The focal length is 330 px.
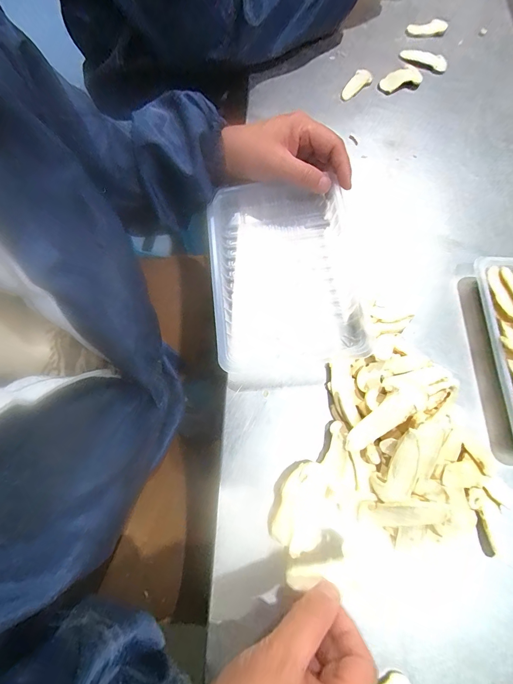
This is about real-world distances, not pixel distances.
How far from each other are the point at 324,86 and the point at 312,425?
17.88 inches

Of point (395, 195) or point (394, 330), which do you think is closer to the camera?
point (394, 330)

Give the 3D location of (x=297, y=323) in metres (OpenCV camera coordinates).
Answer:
(0.042, -0.020, 0.345)

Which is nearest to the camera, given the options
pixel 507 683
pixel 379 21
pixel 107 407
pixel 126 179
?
pixel 107 407

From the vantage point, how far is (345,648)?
8.41 inches

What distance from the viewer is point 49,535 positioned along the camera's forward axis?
0.612ft

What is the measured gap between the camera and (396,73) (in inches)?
18.49

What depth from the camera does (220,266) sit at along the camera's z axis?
0.351 metres

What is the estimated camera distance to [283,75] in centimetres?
45.5

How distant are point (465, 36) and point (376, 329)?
559 mm

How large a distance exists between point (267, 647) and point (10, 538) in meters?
0.158

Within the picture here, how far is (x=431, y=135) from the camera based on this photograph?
0.447 metres

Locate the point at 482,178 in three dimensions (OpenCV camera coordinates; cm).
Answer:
(28.7, -20.8, 42.4)

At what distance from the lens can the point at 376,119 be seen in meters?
0.444

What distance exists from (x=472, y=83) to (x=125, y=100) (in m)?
0.534

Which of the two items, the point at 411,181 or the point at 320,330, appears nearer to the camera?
the point at 320,330

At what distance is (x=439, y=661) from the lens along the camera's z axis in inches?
10.41

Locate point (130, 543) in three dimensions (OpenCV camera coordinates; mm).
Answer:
(-135, 216, 357)

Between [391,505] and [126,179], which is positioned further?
[126,179]

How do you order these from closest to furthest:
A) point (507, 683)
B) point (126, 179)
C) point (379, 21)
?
point (507, 683) → point (126, 179) → point (379, 21)

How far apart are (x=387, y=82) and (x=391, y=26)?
0.121m

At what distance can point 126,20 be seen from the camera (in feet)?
1.415

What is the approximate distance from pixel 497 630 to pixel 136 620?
0.935 ft
